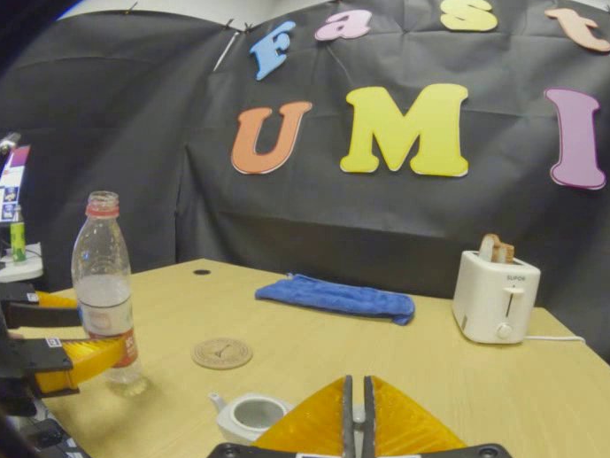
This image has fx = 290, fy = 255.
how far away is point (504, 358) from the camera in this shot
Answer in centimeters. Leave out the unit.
32.0

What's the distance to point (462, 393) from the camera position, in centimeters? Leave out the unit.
25.2

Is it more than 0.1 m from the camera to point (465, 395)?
yep

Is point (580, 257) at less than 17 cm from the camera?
nope

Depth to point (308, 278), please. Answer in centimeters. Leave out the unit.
74.0

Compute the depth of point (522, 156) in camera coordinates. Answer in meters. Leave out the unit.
0.487

